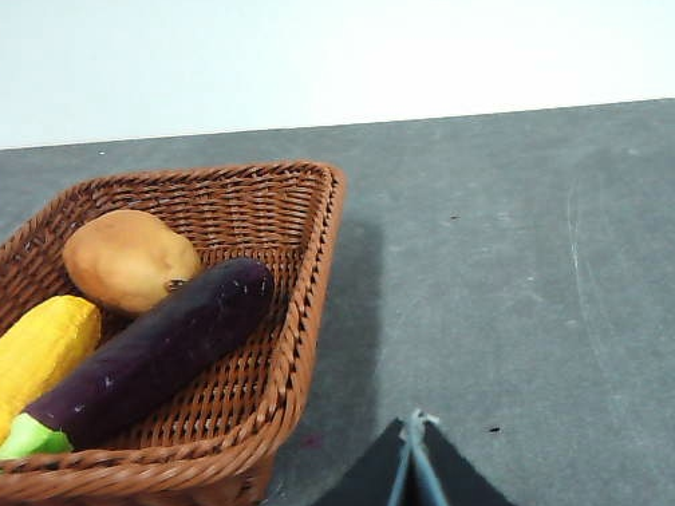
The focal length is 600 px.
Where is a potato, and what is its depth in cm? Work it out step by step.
Pixel: (127, 257)
Endpoints: (82, 293), (169, 228)
Span in the image = √((169 − 82)² + (293 − 228)²) = 109 px
Physical span ≈ 5.7 cm
Distance from the camera = focal length × physical span ÷ span in the image = 600 × 5.7 ÷ 109 = 31.4 cm
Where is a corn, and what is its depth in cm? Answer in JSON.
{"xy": [28, 363], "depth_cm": 27.4}
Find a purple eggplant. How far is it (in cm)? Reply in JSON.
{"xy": [160, 350], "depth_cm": 28.3}
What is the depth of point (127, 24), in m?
0.653
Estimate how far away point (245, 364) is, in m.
0.331
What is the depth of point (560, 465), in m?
0.271
